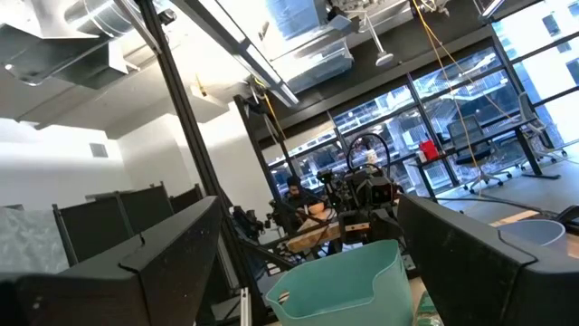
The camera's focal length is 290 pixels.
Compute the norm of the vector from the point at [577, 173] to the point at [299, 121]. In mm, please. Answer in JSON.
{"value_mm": 3677}
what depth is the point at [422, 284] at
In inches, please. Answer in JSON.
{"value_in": 25.3}
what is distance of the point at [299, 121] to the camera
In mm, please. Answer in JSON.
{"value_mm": 4962}
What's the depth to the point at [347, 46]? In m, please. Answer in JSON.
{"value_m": 4.710}
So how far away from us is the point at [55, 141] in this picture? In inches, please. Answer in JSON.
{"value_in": 131.7}
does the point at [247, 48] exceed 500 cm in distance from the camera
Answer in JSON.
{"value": false}
